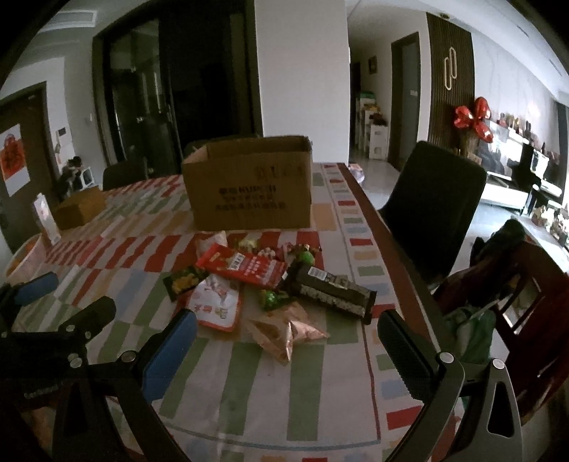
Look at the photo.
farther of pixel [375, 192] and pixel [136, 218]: Pixel [375, 192].
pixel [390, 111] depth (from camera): 2.76 metres.
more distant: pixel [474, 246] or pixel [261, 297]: Pixel [474, 246].
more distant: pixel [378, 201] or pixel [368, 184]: Pixel [368, 184].
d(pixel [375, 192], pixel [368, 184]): 0.21 metres.
